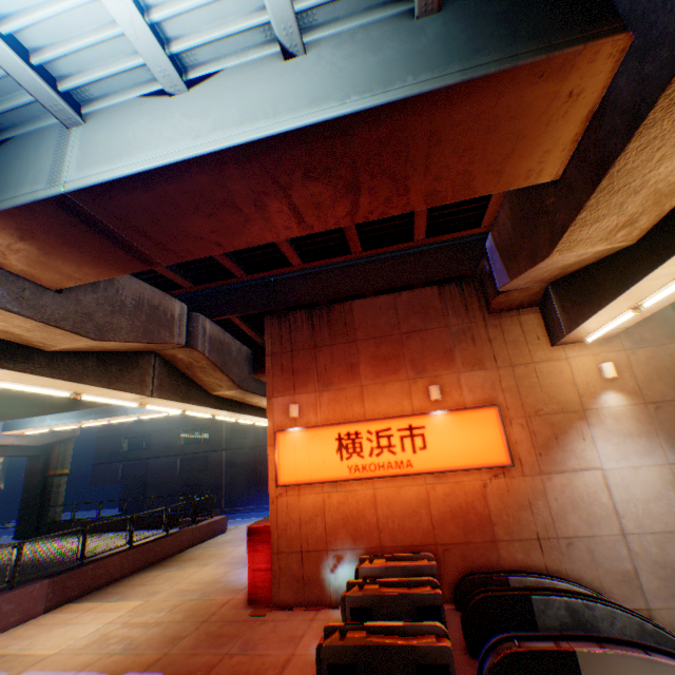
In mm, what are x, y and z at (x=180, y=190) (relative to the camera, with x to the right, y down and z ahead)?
(-2288, -2149, 4930)

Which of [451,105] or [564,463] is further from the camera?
[564,463]

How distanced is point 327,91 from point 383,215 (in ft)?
6.98

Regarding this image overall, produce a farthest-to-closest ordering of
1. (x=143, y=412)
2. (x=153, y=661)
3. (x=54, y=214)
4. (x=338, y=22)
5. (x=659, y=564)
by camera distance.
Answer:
1. (x=143, y=412)
2. (x=659, y=564)
3. (x=153, y=661)
4. (x=54, y=214)
5. (x=338, y=22)

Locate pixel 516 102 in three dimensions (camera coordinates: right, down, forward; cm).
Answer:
(219, -288, 414)

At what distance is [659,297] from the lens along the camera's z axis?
257 inches

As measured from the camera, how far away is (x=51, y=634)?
9.09 m

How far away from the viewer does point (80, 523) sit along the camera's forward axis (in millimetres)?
26391

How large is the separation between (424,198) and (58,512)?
36998 mm

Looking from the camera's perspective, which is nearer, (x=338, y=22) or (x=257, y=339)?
(x=338, y=22)

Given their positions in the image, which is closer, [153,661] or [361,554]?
[153,661]

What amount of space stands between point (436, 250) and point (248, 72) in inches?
333

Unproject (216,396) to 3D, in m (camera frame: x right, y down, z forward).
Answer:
(-5.35, 2.59, 14.95)

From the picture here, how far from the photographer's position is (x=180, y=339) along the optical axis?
10.8 m

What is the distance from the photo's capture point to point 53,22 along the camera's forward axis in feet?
14.0

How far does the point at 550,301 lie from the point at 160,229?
9.74 m

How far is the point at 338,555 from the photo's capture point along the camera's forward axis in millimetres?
9469

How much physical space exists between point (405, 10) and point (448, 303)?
7804 millimetres

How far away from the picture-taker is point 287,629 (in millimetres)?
8070

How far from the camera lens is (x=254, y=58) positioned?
4727 millimetres

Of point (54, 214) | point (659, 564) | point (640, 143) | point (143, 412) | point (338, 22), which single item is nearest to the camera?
point (640, 143)

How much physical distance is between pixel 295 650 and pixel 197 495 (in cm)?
1887

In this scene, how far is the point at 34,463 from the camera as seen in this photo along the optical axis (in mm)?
28188
